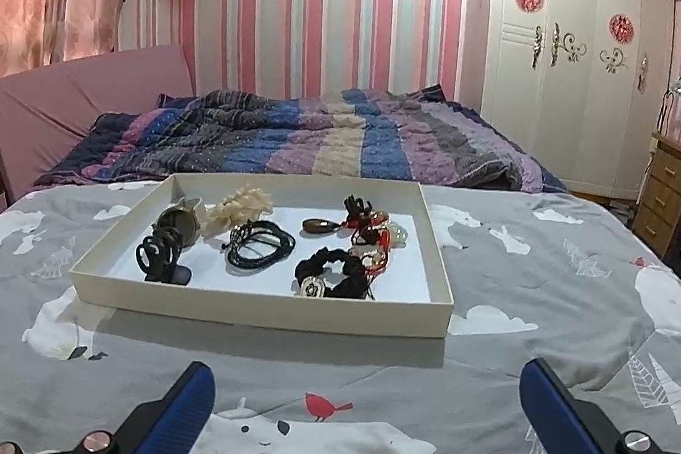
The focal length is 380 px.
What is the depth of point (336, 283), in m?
0.337
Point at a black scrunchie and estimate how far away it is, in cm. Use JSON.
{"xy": [355, 287], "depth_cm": 31.4}
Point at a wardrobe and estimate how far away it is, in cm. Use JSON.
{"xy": [567, 47], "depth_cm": 203.5}
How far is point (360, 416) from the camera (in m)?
0.220
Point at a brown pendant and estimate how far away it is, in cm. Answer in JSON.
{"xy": [313, 226], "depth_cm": 40.6}
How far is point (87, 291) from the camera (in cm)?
27.2
